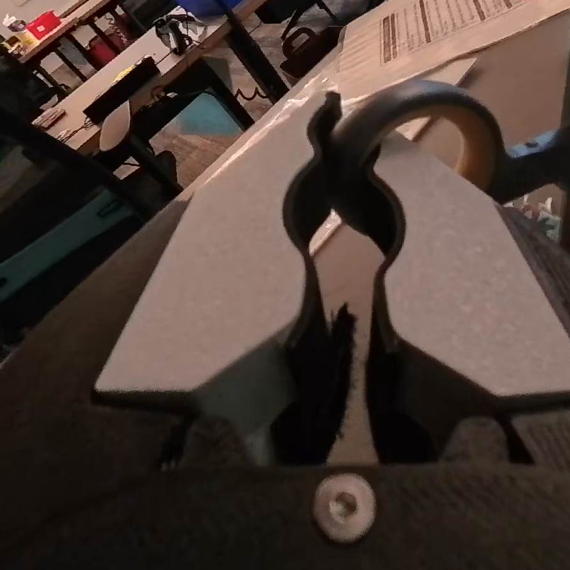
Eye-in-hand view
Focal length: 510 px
Give me the range from the camera to the spot at pixel (560,145). In cm, please. Return JSON.
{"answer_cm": 13.6}
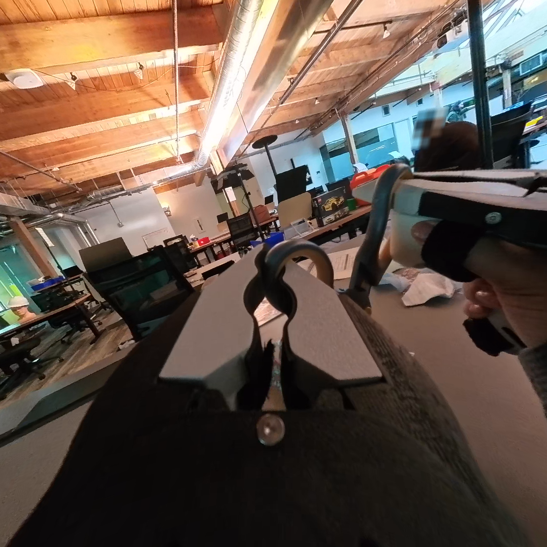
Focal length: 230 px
Give me the range from the camera to the spot at pixel (304,218). In cm, please. Return JSON.
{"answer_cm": 208.4}
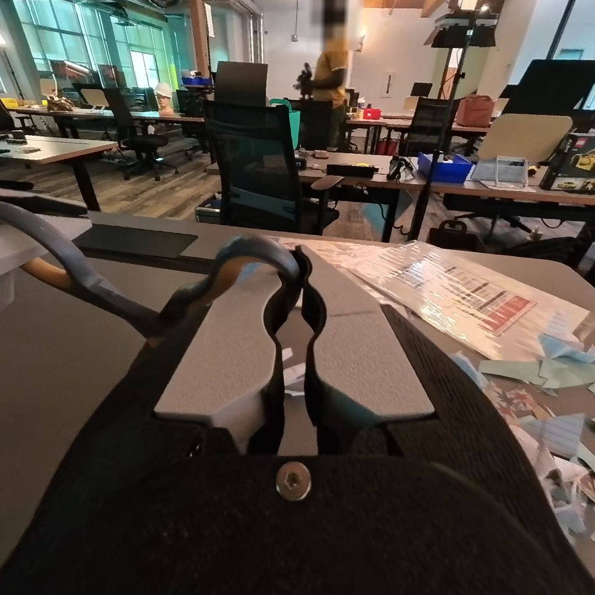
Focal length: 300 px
Give me the range from the camera to the spot at pixel (562,232). In cm, please. Return JSON.
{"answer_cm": 281.0}
